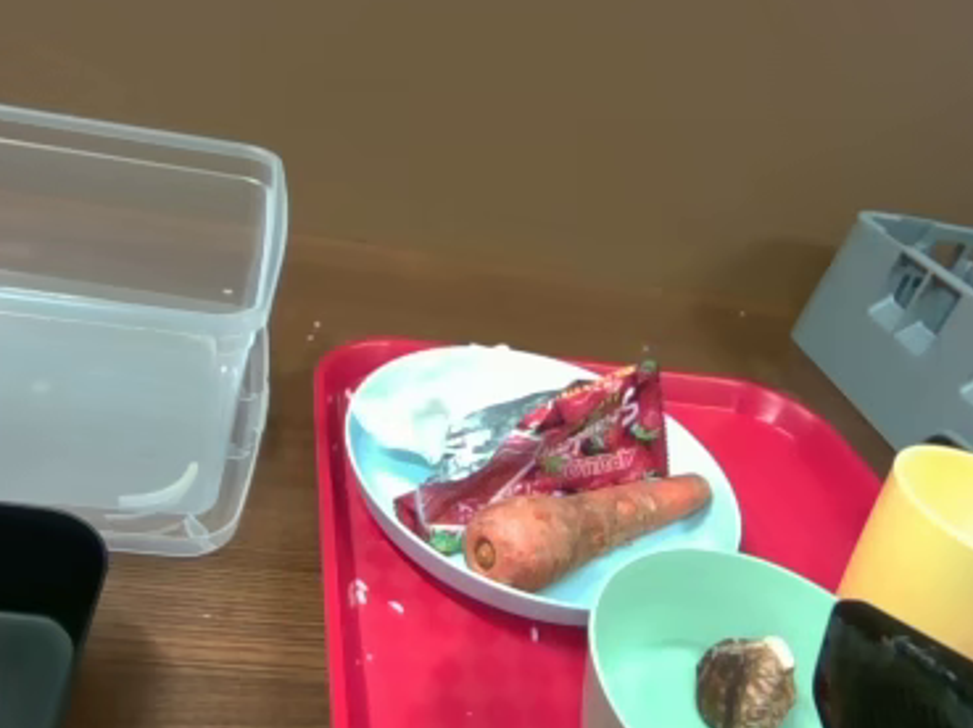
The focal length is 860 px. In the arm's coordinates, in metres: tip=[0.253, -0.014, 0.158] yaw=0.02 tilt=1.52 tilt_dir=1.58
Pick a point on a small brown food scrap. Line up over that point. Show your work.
Small brown food scrap: at (744, 671)
Where the gripper would land: below the picture
Gap right in the picture ≈ 0.145 m
Gap up in the picture ≈ 0.133 m
Picture right, in the arm's axes = (cos(yaw), sin(yaw)) = (cos(0.02), sin(0.02)) = (1.000, 0.020)
Picture up, in the arm's axes = (-sin(yaw), cos(yaw)) = (-0.020, 1.000)
Move = gap right × picture right + gap up × picture up = 0.145 × (1.000, 0.020) + 0.133 × (-0.020, 1.000) = (0.142, 0.136) m
Target = tip + move = (0.253, -0.014) + (0.142, 0.136) = (0.395, 0.122) m
Length of the move = √(0.142² + 0.136²) = 0.197 m
Lined up already (within 0.02 m)? 0.197 ≥ 0.02, so no
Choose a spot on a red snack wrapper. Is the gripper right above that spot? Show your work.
Red snack wrapper: at (586, 444)
Where the gripper would land: below the picture
Gap right in the picture ≈ 0.105 m
Gap up in the picture ≈ 0.241 m
Picture right, in the arm's axes = (cos(yaw), sin(yaw)) = (cos(0.02), sin(0.02)) = (1.000, 0.020)
Picture up, in the arm's axes = (-sin(yaw), cos(yaw)) = (-0.020, 1.000)
Move = gap right × picture right + gap up × picture up = 0.105 × (1.000, 0.020) + 0.241 × (-0.020, 1.000) = (0.100, 0.243) m
Target = tip + move = (0.253, -0.014) + (0.100, 0.243) = (0.353, 0.229) m
Length of the move = √(0.100² + 0.243²) = 0.263 m
Lined up (within 0.02 m)? 0.263 ≥ 0.02, so no
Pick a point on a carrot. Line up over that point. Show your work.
Carrot: at (533, 536)
Where the gripper would land: below the picture
Gap right in the picture ≈ 0.074 m
Gap up in the picture ≈ 0.177 m
Picture right, in the arm's axes = (cos(yaw), sin(yaw)) = (cos(0.02), sin(0.02)) = (1.000, 0.020)
Picture up, in the arm's axes = (-sin(yaw), cos(yaw)) = (-0.020, 1.000)
Move = gap right × picture right + gap up × picture up = 0.074 × (1.000, 0.020) + 0.177 × (-0.020, 1.000) = (0.070, 0.178) m
Target = tip + move = (0.253, -0.014) + (0.070, 0.178) = (0.323, 0.164) m
Length of the move = √(0.070² + 0.178²) = 0.191 m
Lined up already (within 0.02 m)? 0.191 ≥ 0.02, so no
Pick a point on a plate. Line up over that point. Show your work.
Plate: at (510, 370)
Where the gripper would land: below the picture
Gap right in the picture ≈ 0.084 m
Gap up in the picture ≈ 0.325 m
Picture right, in the arm's axes = (cos(yaw), sin(yaw)) = (cos(0.02), sin(0.02)) = (1.000, 0.020)
Picture up, in the arm's axes = (-sin(yaw), cos(yaw)) = (-0.020, 1.000)
Move = gap right × picture right + gap up × picture up = 0.084 × (1.000, 0.020) + 0.325 × (-0.020, 1.000) = (0.077, 0.327) m
Target = tip + move = (0.253, -0.014) + (0.077, 0.327) = (0.330, 0.313) m
Length of the move = √(0.077² + 0.327²) = 0.336 m
Lined up already (within 0.02 m)? 0.336 ≥ 0.02, so no
